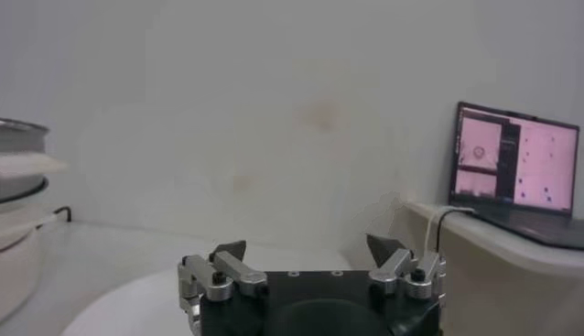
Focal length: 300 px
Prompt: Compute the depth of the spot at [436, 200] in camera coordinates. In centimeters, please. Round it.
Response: Approximately 76cm

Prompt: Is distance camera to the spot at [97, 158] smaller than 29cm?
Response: No

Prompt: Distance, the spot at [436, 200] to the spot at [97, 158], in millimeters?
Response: Approximately 792mm

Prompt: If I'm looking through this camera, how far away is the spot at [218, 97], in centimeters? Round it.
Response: Approximately 66cm

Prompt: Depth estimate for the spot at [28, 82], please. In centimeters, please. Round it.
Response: Approximately 63cm

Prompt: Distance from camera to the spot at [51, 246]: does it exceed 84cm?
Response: No

